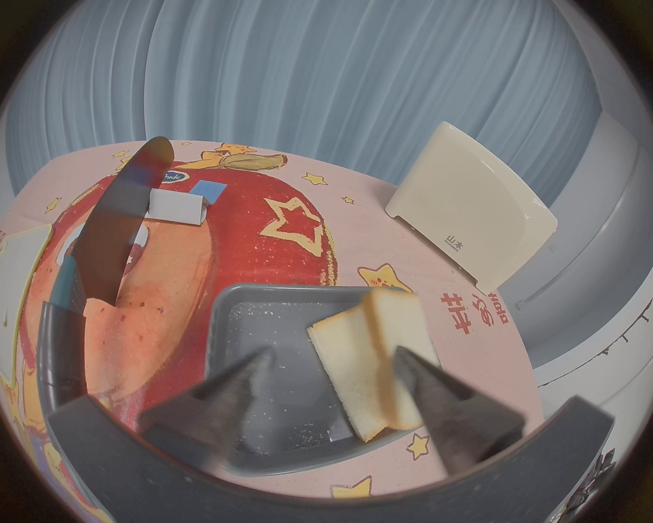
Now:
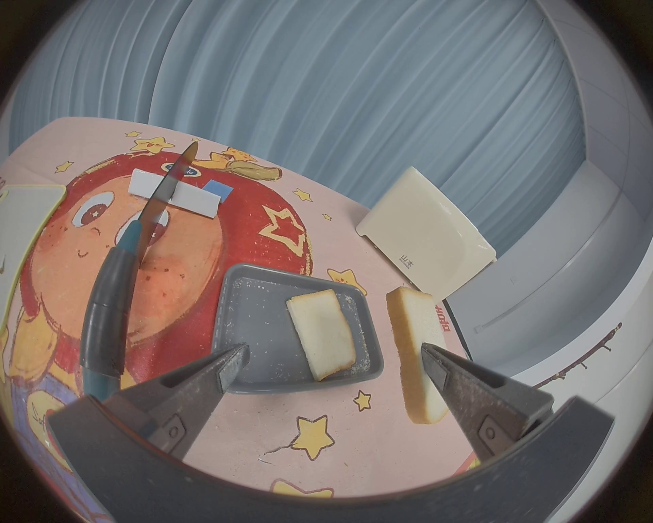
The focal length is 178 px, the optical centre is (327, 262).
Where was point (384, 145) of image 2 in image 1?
[398, 116]
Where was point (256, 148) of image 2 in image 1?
[261, 144]
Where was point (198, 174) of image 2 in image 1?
[186, 177]
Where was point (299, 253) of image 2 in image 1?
[317, 252]
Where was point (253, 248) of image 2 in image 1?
[252, 256]
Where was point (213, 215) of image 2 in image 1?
[200, 221]
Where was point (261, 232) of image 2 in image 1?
[263, 232]
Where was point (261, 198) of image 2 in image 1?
[263, 190]
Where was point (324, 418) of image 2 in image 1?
[368, 479]
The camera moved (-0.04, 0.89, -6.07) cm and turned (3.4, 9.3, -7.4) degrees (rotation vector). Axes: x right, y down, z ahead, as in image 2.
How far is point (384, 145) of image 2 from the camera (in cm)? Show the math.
Match in image 1: (398, 116)
Lens distortion: too large to triangulate
Depth by eye ≈ 79.4 cm
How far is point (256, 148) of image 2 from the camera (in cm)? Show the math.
Match in image 1: (261, 144)
Lens distortion: too large to triangulate
Depth by eye ≈ 73.6 cm
